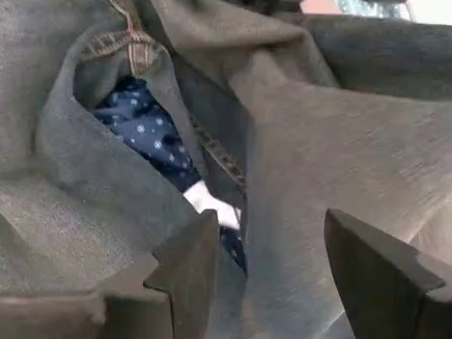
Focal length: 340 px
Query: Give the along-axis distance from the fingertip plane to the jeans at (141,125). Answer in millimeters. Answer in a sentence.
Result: Along the gripper's pointing direction, the jeans at (141,125) lies ahead of the fingertips by 135 millimeters.
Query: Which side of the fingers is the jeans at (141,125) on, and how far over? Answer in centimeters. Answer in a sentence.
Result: The lateral move that lines the hand up with the jeans at (141,125) is 8.3 centimeters to the left.
